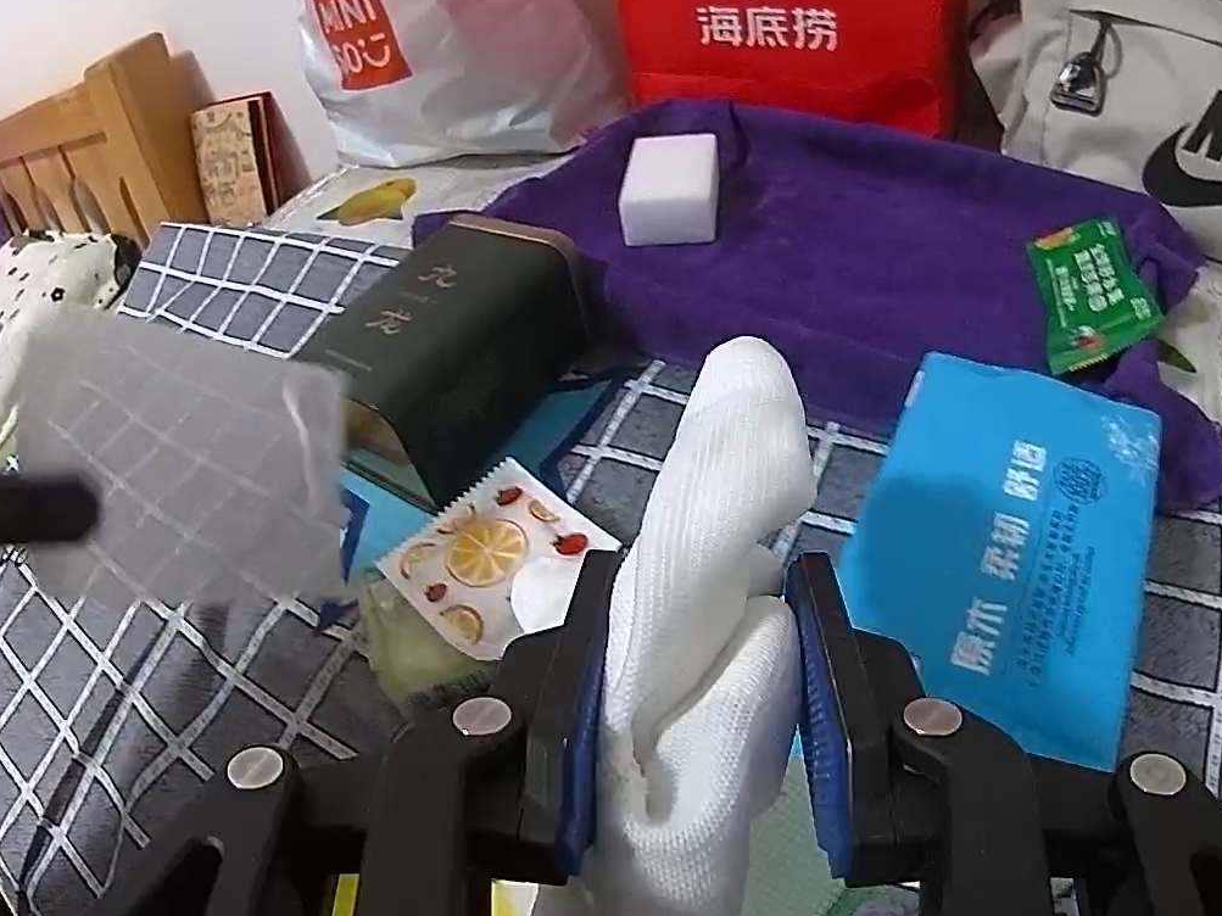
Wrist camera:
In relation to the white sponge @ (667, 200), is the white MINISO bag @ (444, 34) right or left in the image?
left
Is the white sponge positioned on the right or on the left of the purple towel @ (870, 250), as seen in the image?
left
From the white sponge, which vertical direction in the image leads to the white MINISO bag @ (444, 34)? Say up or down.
up
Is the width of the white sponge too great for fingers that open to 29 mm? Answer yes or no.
yes
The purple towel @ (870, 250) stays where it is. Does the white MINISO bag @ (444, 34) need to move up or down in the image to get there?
down
